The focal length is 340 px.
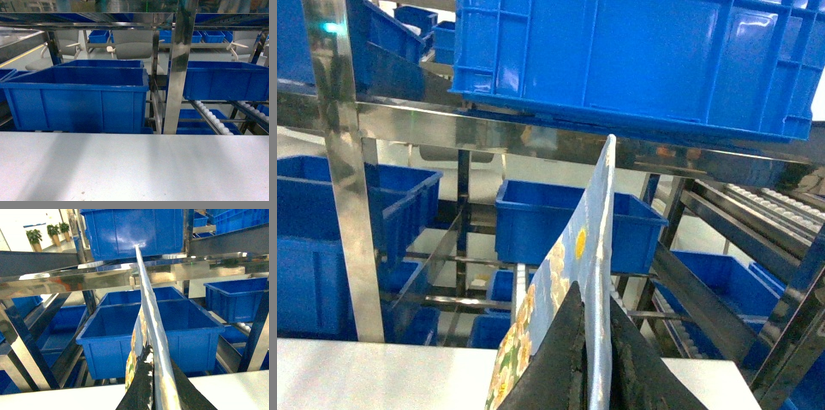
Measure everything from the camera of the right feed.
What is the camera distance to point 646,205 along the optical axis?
3.547 ft

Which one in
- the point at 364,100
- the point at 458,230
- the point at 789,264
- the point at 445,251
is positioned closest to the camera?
the point at 364,100

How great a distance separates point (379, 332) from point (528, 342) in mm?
431

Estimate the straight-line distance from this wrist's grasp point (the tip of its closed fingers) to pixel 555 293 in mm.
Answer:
38

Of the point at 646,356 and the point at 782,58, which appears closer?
the point at 646,356

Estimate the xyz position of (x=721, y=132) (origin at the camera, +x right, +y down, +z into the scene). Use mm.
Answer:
(184, -90, 383)

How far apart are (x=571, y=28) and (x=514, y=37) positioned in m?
0.057

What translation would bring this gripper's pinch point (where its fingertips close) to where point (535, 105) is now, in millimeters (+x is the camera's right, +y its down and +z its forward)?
(-31, -134, 254)

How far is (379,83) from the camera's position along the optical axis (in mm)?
400

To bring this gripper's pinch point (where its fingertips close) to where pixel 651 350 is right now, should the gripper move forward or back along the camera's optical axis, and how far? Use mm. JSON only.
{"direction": "back", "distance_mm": 30}

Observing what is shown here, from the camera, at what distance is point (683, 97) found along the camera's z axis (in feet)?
1.223

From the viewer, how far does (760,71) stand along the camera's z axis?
369 mm

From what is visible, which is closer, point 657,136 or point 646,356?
point 646,356

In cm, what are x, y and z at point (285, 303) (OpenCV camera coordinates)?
(-43.1, 14.5, 54.0)

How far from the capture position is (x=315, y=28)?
31.8 centimetres

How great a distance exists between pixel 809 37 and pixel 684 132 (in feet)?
0.501

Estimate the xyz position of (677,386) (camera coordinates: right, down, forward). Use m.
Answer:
(0.022, 0.033, 0.064)

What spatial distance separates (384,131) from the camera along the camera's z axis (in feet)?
1.182

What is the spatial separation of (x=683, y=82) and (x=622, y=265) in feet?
2.207

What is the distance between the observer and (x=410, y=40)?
0.881 meters

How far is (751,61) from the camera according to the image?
0.365 m

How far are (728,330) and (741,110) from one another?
530mm

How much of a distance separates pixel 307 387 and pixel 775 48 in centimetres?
68.2

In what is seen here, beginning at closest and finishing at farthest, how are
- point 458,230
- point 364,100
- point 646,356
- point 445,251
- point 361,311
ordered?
point 646,356, point 364,100, point 361,311, point 445,251, point 458,230

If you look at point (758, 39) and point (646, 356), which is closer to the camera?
point (646, 356)

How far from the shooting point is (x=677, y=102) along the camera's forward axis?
37.4 cm

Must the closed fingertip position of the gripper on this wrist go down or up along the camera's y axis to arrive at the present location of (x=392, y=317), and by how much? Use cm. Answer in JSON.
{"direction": "down", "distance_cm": 13.5}
